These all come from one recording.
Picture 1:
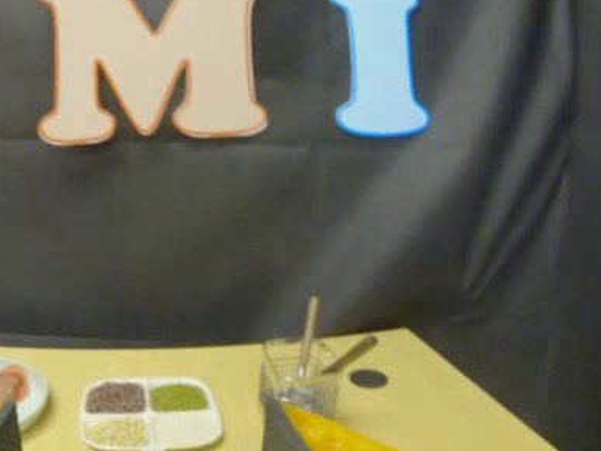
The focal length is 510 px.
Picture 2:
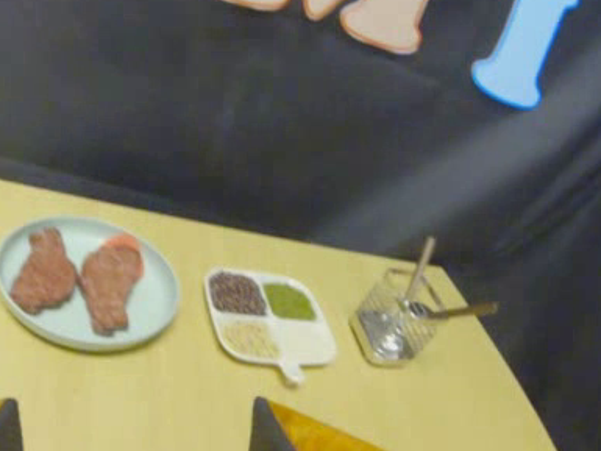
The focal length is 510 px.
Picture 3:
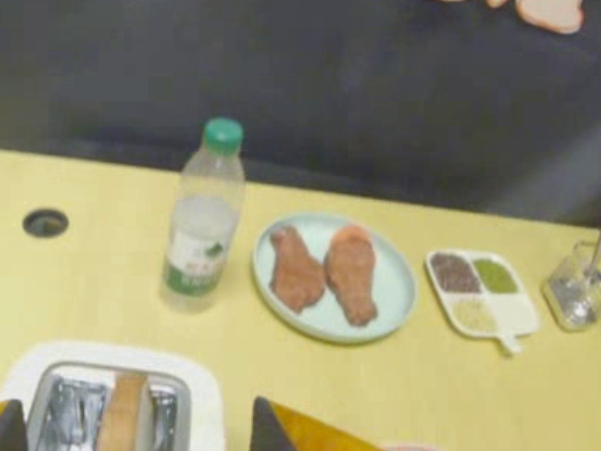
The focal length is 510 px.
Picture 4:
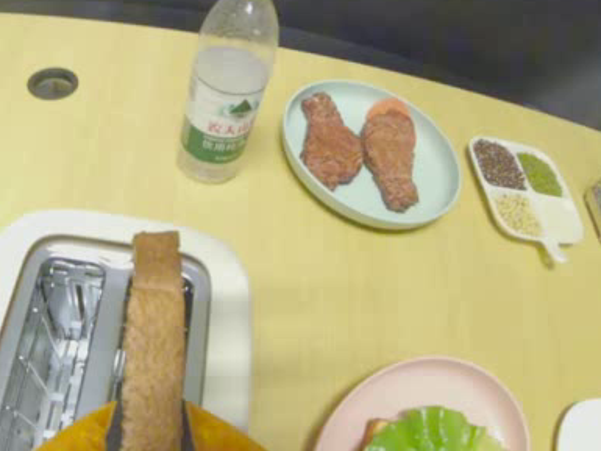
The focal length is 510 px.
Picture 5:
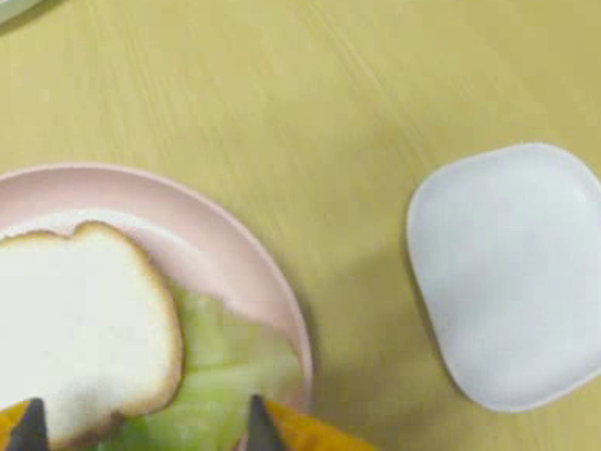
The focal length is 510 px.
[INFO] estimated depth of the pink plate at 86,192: 8.9 inches
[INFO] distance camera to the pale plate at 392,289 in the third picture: 25.1 inches
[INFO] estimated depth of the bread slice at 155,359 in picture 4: 5.0 inches
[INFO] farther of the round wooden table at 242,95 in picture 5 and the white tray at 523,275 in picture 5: The round wooden table
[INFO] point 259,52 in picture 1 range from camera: 31.7 inches
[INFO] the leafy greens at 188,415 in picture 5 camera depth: 7.2 inches
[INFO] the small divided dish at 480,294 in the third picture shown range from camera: 26.5 inches
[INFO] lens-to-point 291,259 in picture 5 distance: 9.8 inches
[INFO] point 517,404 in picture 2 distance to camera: 27.1 inches
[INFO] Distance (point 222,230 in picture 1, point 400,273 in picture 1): 13.1 inches
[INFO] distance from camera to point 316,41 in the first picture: 32.6 inches
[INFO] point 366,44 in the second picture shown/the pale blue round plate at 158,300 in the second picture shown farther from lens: Point 366,44 in the second picture shown
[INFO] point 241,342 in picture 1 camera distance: 35.3 inches
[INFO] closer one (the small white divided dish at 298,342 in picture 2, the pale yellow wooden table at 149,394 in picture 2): The pale yellow wooden table
